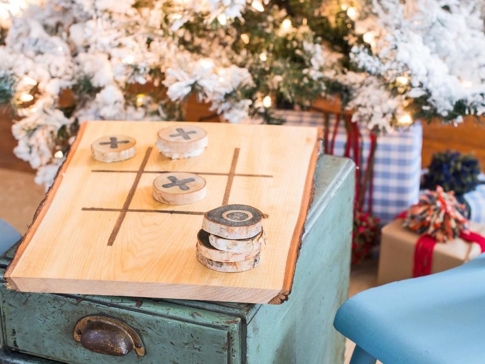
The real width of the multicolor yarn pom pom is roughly 0.092 m.
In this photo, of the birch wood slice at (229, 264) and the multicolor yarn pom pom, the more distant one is the multicolor yarn pom pom.
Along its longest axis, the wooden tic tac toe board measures 0.350 m.
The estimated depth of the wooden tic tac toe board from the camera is 1.047 m.
